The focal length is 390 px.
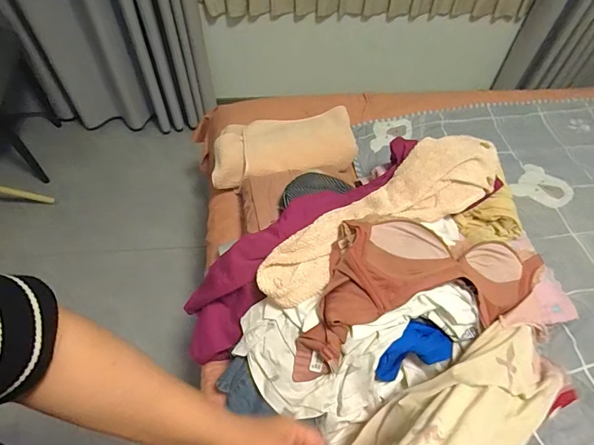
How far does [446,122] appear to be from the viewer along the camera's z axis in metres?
1.178

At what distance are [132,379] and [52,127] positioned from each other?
2037 mm

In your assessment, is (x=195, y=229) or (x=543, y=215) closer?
(x=543, y=215)

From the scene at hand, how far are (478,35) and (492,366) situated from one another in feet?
5.531

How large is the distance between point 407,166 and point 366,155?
0.339m

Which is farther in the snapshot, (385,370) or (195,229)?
(195,229)

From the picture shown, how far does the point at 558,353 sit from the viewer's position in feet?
2.616

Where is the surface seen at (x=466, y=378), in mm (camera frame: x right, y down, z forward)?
(237, 217, 547)

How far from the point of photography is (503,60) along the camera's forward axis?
183.6cm

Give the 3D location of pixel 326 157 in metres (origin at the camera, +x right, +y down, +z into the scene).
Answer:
(0.078, -0.169, 1.023)

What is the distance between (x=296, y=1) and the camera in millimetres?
1540

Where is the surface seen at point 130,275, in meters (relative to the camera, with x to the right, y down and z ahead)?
(-0.639, 0.205, 1.503)

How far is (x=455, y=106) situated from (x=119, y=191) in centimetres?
136.5

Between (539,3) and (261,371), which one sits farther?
(539,3)

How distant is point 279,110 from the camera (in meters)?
1.226

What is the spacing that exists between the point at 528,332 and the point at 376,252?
0.273m

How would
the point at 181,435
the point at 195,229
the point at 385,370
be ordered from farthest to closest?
1. the point at 195,229
2. the point at 385,370
3. the point at 181,435

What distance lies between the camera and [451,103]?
1238 millimetres

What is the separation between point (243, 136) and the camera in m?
1.011

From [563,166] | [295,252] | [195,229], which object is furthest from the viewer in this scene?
[195,229]

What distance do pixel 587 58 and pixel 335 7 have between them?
114.8 cm

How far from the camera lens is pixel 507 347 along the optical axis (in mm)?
589

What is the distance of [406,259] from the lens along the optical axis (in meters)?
0.644
